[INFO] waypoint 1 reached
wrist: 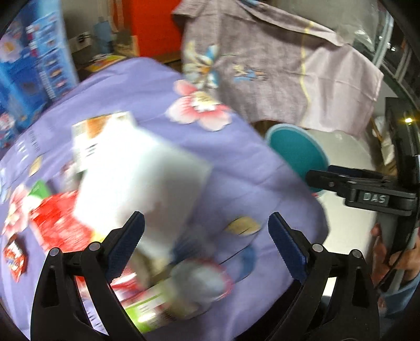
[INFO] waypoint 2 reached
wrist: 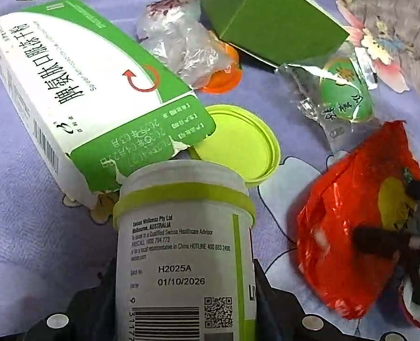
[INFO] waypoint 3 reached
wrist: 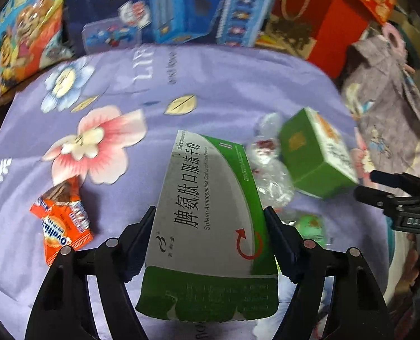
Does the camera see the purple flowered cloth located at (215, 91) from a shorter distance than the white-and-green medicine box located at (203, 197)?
nope
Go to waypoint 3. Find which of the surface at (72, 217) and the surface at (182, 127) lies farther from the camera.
surface at (182, 127)
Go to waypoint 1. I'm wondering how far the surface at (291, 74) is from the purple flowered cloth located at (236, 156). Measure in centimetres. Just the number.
49.1
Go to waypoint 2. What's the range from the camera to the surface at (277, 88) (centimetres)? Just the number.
22.8
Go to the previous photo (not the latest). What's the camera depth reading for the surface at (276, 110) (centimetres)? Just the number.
21.1
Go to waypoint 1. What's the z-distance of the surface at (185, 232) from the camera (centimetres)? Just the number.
20.3
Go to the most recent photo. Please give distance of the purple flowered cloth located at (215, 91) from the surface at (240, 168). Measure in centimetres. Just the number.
19.1
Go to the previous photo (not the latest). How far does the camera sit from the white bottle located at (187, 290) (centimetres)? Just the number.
7.5
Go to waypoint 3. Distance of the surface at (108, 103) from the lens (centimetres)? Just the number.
23.2
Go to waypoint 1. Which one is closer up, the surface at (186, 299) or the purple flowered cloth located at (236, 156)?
surface at (186, 299)
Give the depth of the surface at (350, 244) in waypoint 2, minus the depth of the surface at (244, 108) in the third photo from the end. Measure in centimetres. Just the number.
-32.6
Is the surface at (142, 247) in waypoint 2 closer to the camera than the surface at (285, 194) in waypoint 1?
yep
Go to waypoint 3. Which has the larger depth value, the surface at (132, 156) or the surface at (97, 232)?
surface at (132, 156)
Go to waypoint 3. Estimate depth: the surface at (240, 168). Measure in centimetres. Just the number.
13.1
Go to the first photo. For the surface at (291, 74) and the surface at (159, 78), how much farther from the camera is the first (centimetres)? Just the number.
13.2
